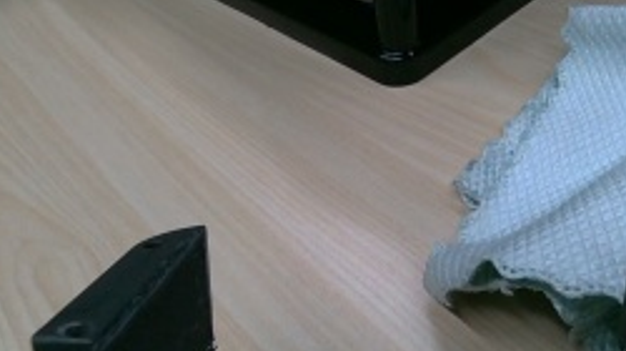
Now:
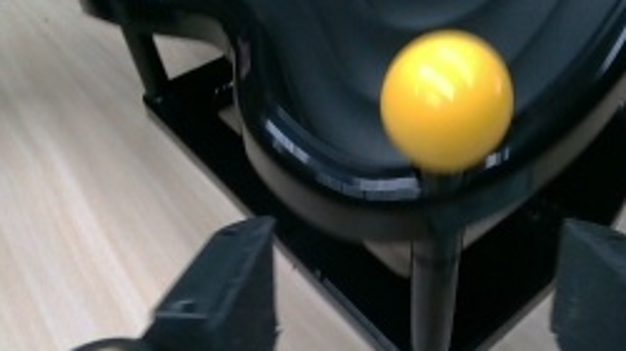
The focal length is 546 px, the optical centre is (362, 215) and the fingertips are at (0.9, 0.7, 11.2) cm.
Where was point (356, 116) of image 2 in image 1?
out of view
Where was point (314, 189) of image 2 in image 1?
out of view
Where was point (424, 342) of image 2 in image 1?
[389, 28]
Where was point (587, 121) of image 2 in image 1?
out of view
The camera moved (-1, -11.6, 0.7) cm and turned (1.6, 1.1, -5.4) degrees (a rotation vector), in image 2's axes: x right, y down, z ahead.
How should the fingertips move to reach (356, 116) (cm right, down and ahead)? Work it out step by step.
In image 1: out of view, so can't triangulate
Estimated depth ≈ 18.1 cm
Right of the camera = (x − centre x) × depth ÷ focal length = (356 − 362) × 18.1 ÷ 546 = -0.2 cm
Down from the camera = (y − centre y) × depth ÷ focal length = (116 − 215) × 18.1 ÷ 546 = -3.3 cm
From the fingertips = (right, down, depth) − fingertips = (-0.2, -3.3, 18.1) − (0.9, 0.7, 11.2) = (-1.1, -4.0, 6.9) cm
Is that point where the fingertips would close? no
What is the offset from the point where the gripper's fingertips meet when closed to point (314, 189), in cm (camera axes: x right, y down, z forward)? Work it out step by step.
In image 1: out of view, so can't triangulate
Estimated depth ≈ 16.1 cm
Right of the camera = (x − centre x) × depth ÷ focal length = (314 − 362) × 16.1 ÷ 546 = -1.4 cm
Down from the camera = (y − centre y) × depth ÷ focal length = (189 − 215) × 16.1 ÷ 546 = -0.8 cm
From the fingertips = (right, down, depth) − fingertips = (-1.4, -0.8, 16.1) − (0.9, 0.7, 11.2) = (-2.3, -1.5, 4.9) cm
Is that point where the fingertips would close? no
